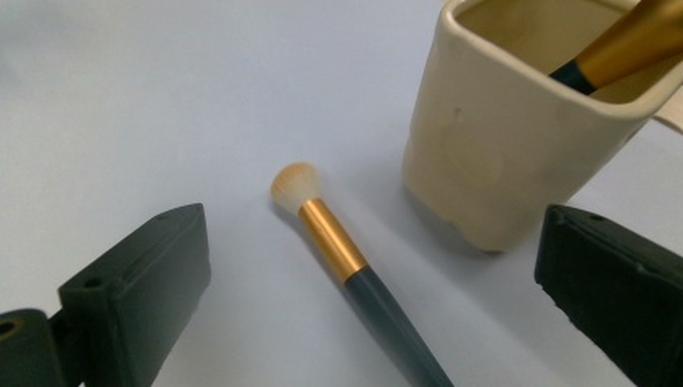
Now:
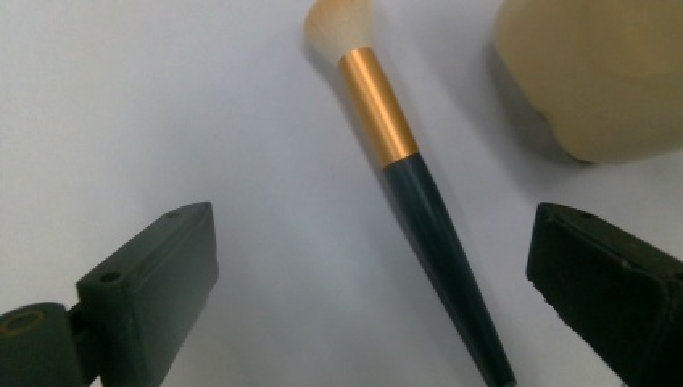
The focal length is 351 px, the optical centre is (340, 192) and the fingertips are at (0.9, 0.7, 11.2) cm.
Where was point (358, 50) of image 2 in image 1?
[311, 200]
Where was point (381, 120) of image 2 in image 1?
[335, 246]
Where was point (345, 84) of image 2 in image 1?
[305, 226]
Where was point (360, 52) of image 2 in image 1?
[312, 201]
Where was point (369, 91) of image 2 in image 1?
[323, 227]
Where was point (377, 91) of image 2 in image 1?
[329, 226]
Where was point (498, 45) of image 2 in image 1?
[408, 185]
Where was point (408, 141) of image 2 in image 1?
[358, 257]
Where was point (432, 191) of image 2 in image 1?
[383, 290]
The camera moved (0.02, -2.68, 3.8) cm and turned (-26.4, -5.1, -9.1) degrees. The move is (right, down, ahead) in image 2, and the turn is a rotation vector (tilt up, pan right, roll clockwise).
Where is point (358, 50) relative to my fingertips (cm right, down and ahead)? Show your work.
In image 1: (311, 200)
Lens distortion: small
Without the rotation = (311, 200) rotated by (26.4, 5.1, 9.1) degrees = (354, 26)
Disparity in y = 26 - 50 = -24 px
Pixels from centre = 26 - 192 = -166 px
Depth = (focal length × move down - pixels from centre × move ahead) / disparity = (351 × (-2.68) - (-166) × 3.8) / (-24) = (-940.68 - (-630.8)) / (-24) = -309.88 / (-24) = 12.9 cm
Right of the camera = (x - centre x) × depth / focal length = (358 - 340) × 12.9 / 351 = 0.7 cm
Down from the camera = (y - centre y) × depth / focal length = (50 - 192) × 12.9 / 351 = -5.2 cm
Offset = (right, down, depth) - fingertips = (0.7, -5.2, 12.9) - (0.9, 0.7, 11.2) = (-0.2, -5.9, 1.7) cm
If I closed now, would that point be between the fingertips? no
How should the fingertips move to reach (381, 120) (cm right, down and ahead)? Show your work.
In image 1: (335, 246)
Lens distortion: small
Without the rotation = (335, 246) rotated by (26.4, 5.1, 9.1) degrees = (372, 82)
Disparity in y = 82 - 120 = -38 px
Pixels from centre = 82 - 192 = -110 px
Depth = (focal length × move down - pixels from centre × move ahead) / disparity = (351 × (-2.68) - (-110) × 3.8) / (-38) = (-940.68 - (-418)) / (-38) = -522.68 / (-38) = 13.8 cm
Right of the camera = (x - centre x) × depth / focal length = (381 - 340) × 13.8 / 351 = 1.6 cm
Down from the camera = (y - centre y) × depth / focal length = (120 - 192) × 13.8 / 351 = -2.8 cm
Offset = (right, down, depth) - fingertips = (1.6, -2.8, 13.8) - (0.9, 0.7, 11.2) = (0.7, -3.5, 2.6) cm
If I closed now, would that point be between the fingertips? no
